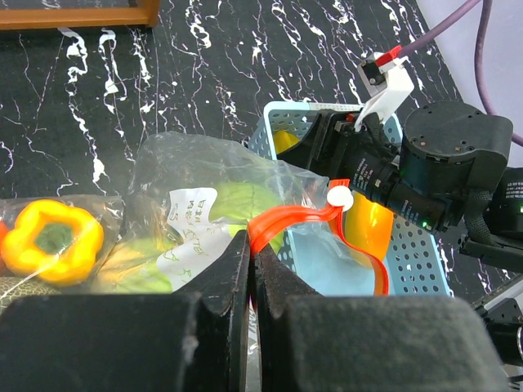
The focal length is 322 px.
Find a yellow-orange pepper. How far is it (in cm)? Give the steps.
Position in the image: (53, 238)
Edges: (42, 278), (63, 203)
Apparent size = √((63 − 42)² + (278 − 203)²) = 78 px
Actual size ≈ 6.2 cm
Distance = focal length × actual size / apparent size = 322 × 6.2 / 78 = 25.6 cm
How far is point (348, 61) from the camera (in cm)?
57.0
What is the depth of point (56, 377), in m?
0.03
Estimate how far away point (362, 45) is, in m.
0.60
